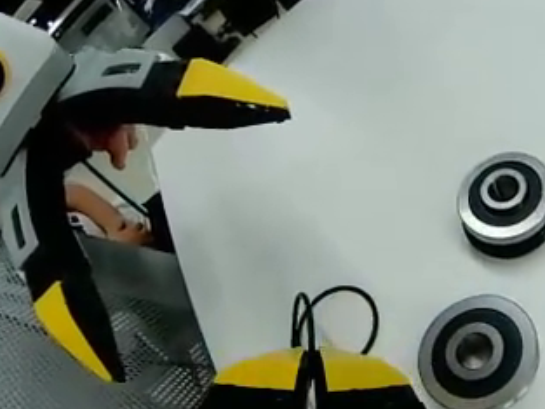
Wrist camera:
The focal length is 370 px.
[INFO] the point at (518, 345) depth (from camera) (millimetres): 91
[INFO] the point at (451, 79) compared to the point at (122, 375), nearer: point at (122, 375)
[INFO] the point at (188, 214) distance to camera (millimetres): 327
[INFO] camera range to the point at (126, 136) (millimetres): 217
